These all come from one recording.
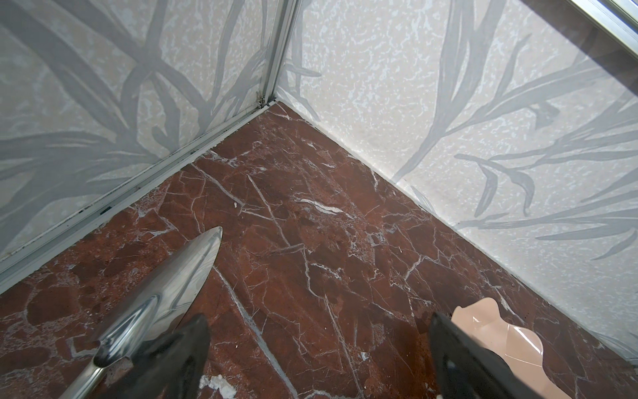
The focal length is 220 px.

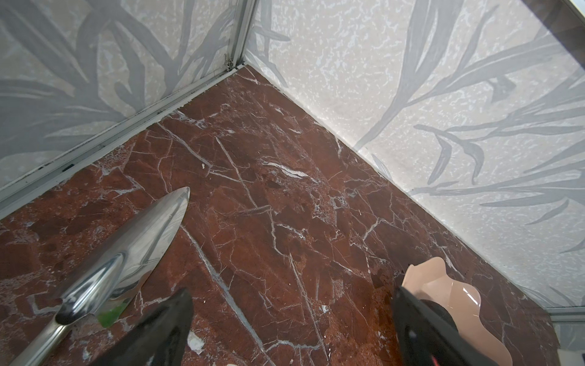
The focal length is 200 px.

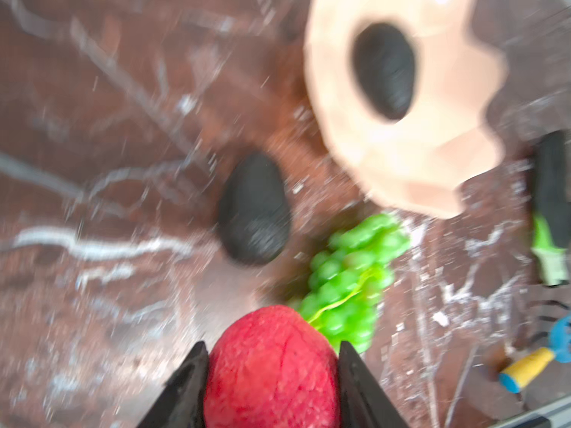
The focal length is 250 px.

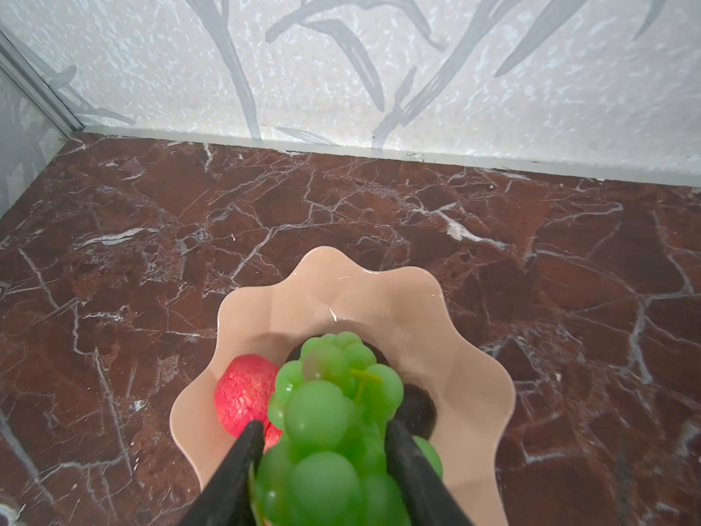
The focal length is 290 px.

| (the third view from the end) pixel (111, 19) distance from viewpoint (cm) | 25.0 |
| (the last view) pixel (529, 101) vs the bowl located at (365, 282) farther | pixel (529, 101) |
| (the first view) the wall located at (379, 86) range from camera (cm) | 47.8 |
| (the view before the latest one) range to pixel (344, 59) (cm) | 26.9 |
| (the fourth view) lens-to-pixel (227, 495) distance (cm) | 6.2 |
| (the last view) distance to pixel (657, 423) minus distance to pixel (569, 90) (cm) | -9.0 |
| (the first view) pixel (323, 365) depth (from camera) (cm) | 28.8 |
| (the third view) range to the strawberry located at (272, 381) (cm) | 7.7 |
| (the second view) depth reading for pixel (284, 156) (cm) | 42.1 |
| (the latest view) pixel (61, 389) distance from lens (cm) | 29.2 |
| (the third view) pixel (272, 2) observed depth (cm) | 25.0 |
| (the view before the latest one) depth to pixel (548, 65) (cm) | 49.1 |
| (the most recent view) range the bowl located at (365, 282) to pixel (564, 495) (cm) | 22.2 |
